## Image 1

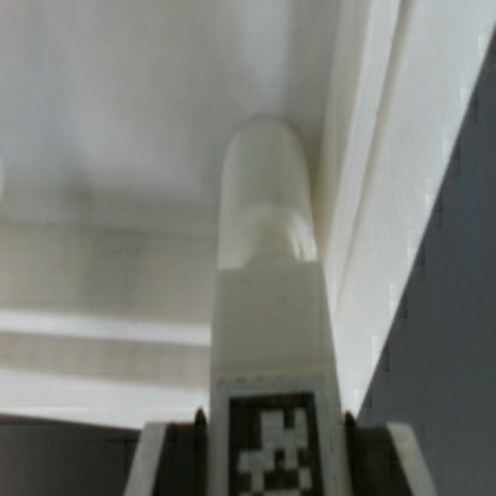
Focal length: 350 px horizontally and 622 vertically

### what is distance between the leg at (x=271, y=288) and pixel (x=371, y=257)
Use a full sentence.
Between the leg at (x=271, y=288) and pixel (x=371, y=257), the distance is 0.050 m.

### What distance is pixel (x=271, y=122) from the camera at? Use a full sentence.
Measured from the camera, pixel (x=271, y=122) is 0.122 m away.

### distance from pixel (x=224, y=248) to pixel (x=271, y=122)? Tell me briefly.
Straight-line distance, pixel (x=224, y=248) to pixel (x=271, y=122): 0.039 m.

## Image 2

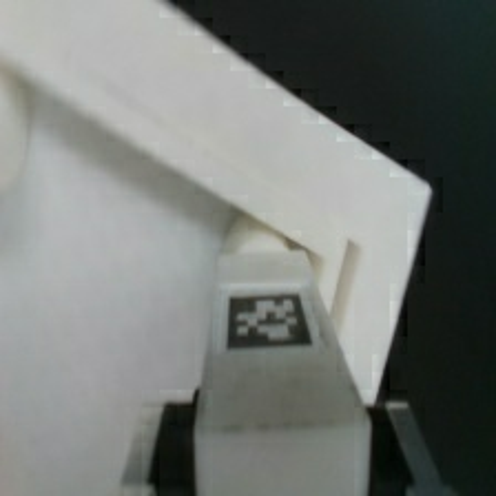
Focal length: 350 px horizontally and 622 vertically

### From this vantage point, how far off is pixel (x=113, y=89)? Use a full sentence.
The distance from the camera to pixel (x=113, y=89) is 0.117 m.

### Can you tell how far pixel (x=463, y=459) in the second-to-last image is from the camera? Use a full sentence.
The z-distance from the camera to pixel (x=463, y=459) in the second-to-last image is 0.234 m.

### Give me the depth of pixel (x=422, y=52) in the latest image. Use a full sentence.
Pixel (x=422, y=52) in the latest image is at a depth of 0.147 m.

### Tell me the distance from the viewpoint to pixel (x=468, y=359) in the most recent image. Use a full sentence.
Along the camera's viewing axis, pixel (x=468, y=359) in the most recent image is 0.171 m out.

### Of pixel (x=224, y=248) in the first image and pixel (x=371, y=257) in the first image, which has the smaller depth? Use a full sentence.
Between pixel (x=224, y=248) in the first image and pixel (x=371, y=257) in the first image, the lens is nearest to pixel (x=224, y=248) in the first image.

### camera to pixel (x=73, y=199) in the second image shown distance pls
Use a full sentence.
Looking through the camera, pixel (x=73, y=199) in the second image shown is about 0.147 m away.

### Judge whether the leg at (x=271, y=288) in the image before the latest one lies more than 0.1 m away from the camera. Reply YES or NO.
NO

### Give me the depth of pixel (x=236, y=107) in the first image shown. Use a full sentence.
The picture puts pixel (x=236, y=107) in the first image shown at a depth of 0.122 m.

